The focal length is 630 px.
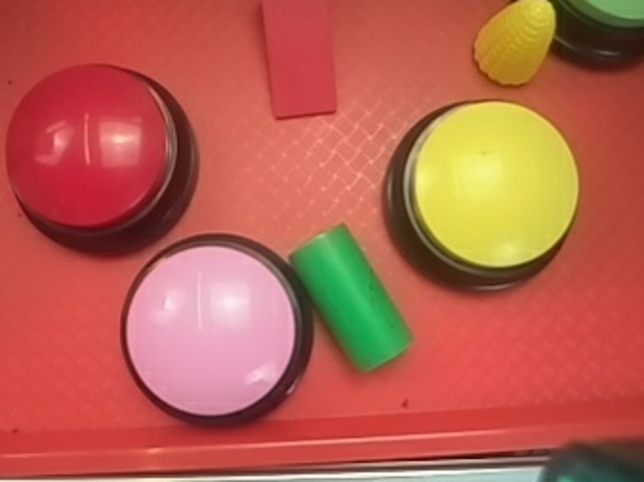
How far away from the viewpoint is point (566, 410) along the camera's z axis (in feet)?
0.956

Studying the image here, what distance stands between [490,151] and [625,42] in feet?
0.309

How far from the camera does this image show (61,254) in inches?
11.64

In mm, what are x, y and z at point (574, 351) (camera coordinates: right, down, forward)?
(121, 52, 299)

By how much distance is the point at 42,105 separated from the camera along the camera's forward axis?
27.6 cm

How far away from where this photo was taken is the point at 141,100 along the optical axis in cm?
28.0

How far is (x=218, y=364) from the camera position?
259mm

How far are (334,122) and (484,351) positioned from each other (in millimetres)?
130

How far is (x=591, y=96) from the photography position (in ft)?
1.047

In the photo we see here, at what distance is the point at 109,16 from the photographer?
316 millimetres

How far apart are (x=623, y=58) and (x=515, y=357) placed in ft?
0.506

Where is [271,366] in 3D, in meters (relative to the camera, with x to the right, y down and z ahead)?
(-0.021, 0.053, 0.263)

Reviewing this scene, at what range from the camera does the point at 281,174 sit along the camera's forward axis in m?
0.305

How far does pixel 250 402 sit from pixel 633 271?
0.195 metres

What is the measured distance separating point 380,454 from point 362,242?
0.324 feet

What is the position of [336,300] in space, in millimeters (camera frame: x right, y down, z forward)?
(6, 25, 275)

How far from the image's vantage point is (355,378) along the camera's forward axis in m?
0.291

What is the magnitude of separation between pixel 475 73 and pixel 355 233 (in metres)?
0.099
